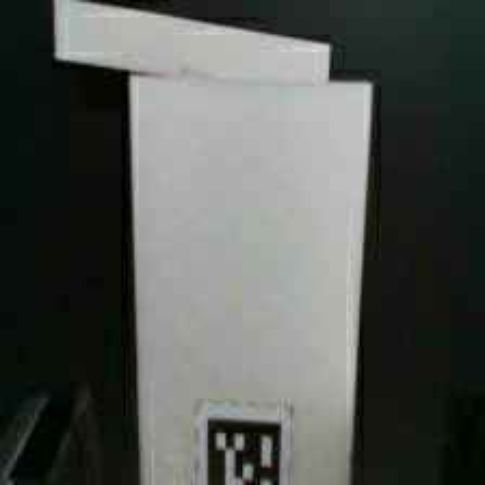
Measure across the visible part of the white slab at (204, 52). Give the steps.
Actual size ≈ 17.0 cm
Edges: (55, 27), (328, 73)
Size in the image = √((328 - 55)² + (73 - 27)²) = 277 px
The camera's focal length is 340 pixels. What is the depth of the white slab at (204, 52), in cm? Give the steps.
Distance = focal length · actual size / size in the image = 340 · 17.0 / 277 = 20.9 cm
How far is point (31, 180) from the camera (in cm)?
24.4
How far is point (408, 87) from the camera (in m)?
0.25
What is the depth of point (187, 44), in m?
0.21
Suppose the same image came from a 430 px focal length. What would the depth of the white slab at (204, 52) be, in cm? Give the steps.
Distance = focal length · actual size / size in the image = 430 · 17.0 / 277 = 26.4 cm
